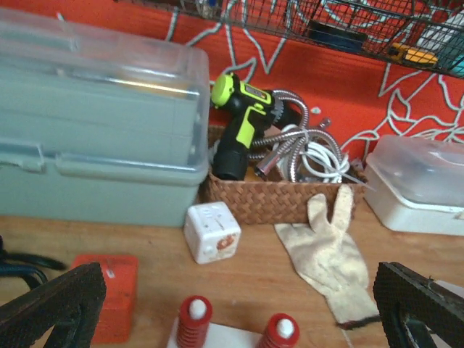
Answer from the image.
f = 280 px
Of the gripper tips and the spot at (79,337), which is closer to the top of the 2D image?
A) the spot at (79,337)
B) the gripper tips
B
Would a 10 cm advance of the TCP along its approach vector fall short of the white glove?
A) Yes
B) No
A
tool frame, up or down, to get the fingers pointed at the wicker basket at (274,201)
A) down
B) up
A
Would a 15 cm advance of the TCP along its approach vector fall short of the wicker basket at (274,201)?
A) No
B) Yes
B
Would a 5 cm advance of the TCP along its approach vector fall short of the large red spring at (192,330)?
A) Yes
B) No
A
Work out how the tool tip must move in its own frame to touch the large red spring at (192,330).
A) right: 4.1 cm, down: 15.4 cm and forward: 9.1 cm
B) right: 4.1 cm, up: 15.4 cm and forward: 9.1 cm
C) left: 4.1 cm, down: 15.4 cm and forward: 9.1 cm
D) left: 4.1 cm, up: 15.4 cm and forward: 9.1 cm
C
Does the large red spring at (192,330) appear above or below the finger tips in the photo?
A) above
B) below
B
